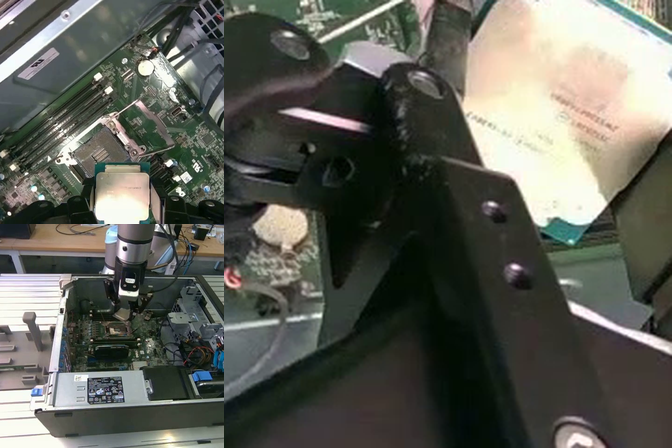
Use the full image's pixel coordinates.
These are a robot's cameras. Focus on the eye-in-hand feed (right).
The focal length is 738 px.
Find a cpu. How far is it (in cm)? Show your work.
Pixel: (594, 114)
Endpoints: (471, 49), (648, 157)
Size in pixels = √((648 - 471)² + (157 - 49)²) = 207 px
Physical size ≈ 4.2 cm
Distance = focal length · physical size / size in pixels = 738 · 4.2 / 207 = 15.0 cm
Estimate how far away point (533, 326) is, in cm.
7.3
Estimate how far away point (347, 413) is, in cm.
6.3
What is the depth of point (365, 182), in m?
0.109
